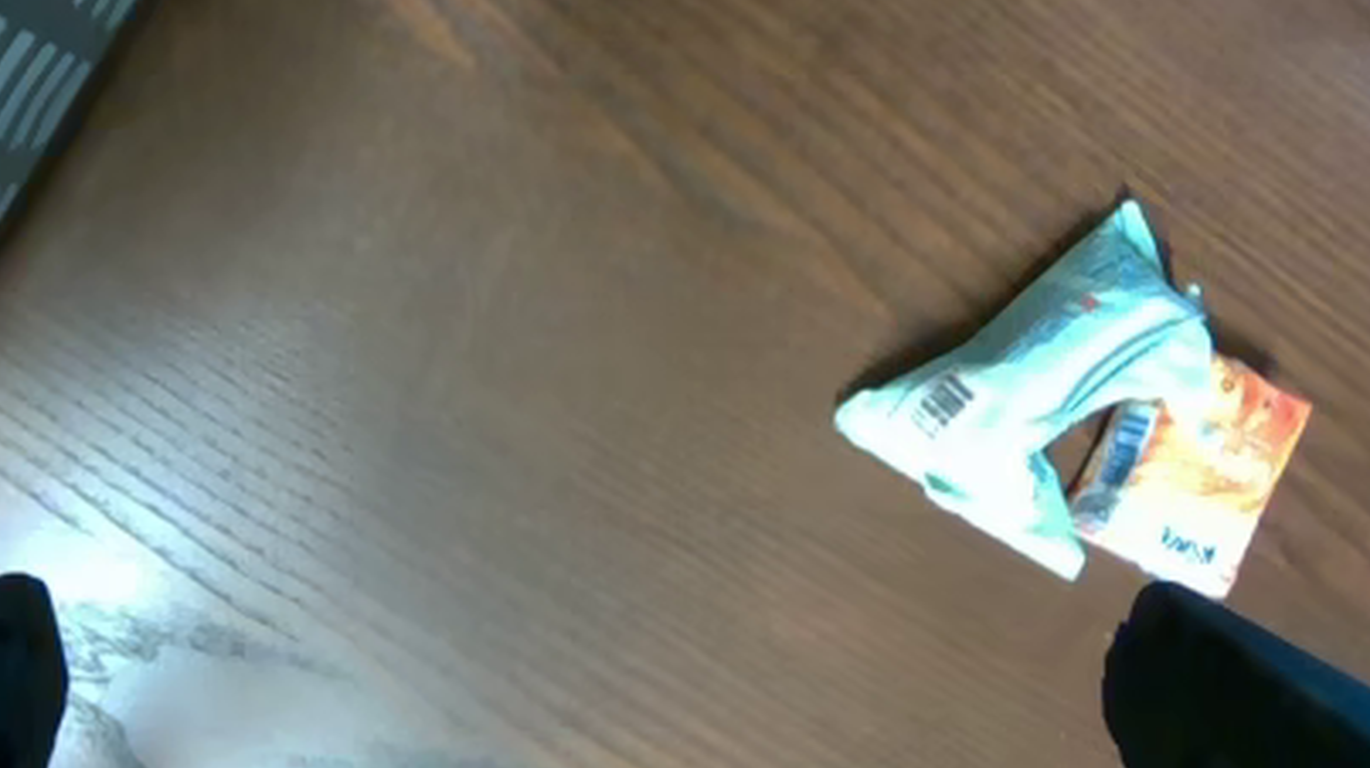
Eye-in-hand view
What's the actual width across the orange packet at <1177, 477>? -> Best guess: 2.2 in.
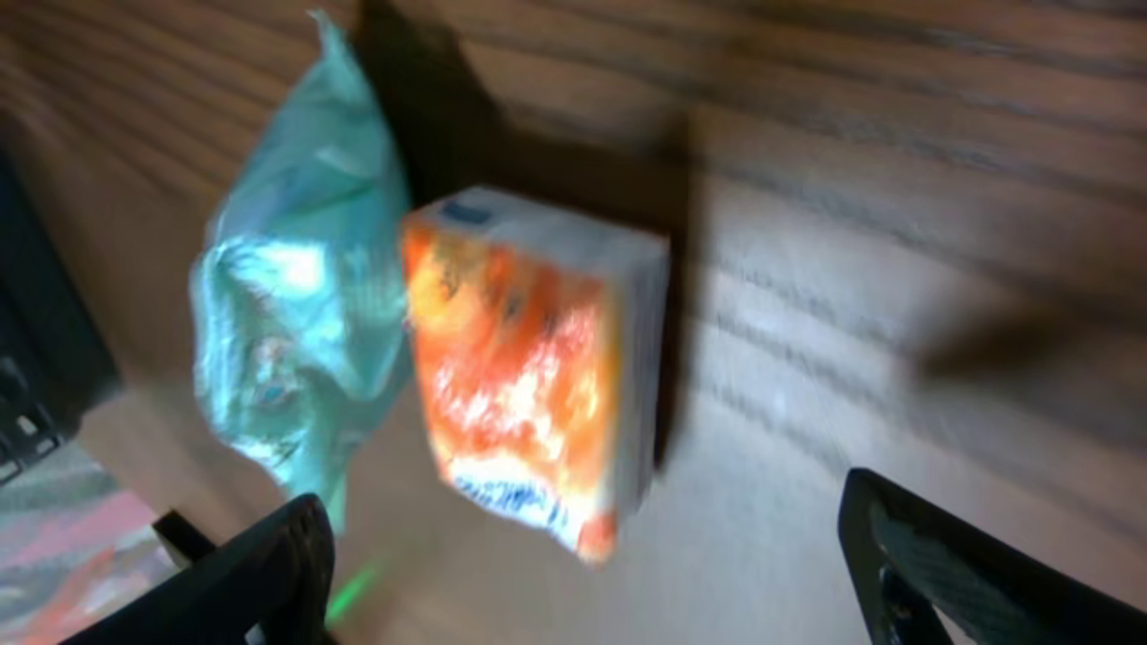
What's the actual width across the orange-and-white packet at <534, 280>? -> Best guess: 2.0 in.
